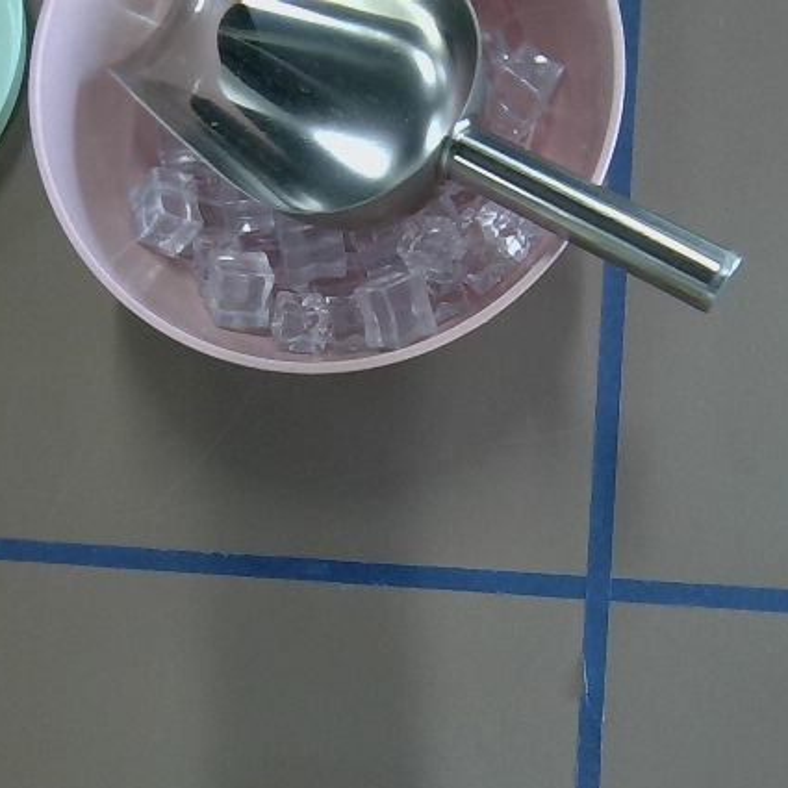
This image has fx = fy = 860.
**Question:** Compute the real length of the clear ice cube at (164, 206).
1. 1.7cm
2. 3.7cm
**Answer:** 2. 3.7cm

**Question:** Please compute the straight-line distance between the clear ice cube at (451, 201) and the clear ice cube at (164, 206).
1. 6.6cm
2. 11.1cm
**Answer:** 2. 11.1cm

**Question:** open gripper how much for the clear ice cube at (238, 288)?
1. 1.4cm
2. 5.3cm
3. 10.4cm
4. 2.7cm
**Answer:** 4. 2.7cm

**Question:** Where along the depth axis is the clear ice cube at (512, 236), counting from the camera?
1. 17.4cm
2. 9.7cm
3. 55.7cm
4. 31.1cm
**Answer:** 4. 31.1cm

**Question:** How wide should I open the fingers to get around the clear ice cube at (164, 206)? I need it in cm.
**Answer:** 2.5cm

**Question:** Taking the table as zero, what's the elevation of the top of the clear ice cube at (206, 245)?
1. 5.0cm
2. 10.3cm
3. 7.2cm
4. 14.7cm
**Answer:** 1. 5.0cm

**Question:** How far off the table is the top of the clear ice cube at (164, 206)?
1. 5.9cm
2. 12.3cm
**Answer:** 1. 5.9cm

